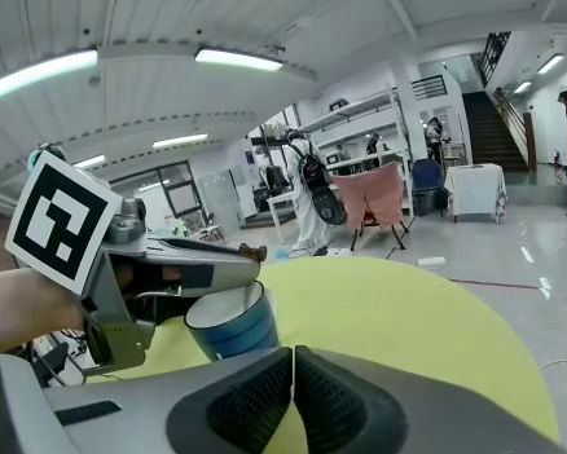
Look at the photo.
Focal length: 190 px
the spot at pixel column 144, row 111 camera range (meters)	2.8
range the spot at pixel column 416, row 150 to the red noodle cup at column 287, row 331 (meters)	no red noodle cup in this image
blue cup pixel	column 227, row 325
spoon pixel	not in view
